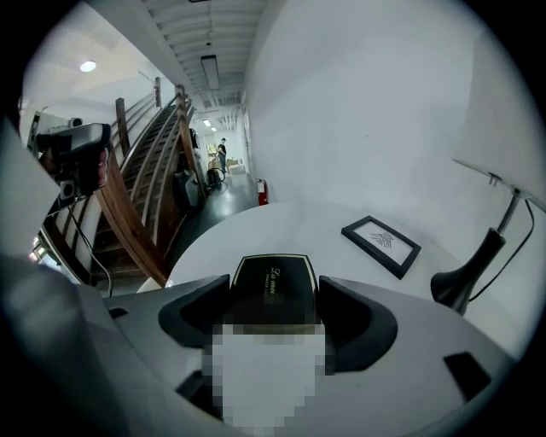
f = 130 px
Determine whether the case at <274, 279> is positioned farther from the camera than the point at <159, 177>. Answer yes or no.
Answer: No.
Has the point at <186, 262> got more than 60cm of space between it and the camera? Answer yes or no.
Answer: No.
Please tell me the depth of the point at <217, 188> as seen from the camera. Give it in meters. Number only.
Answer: 3.437
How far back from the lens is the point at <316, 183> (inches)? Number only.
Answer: 27.6
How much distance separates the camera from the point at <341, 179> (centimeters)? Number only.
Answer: 50.7
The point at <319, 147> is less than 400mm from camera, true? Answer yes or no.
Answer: No.
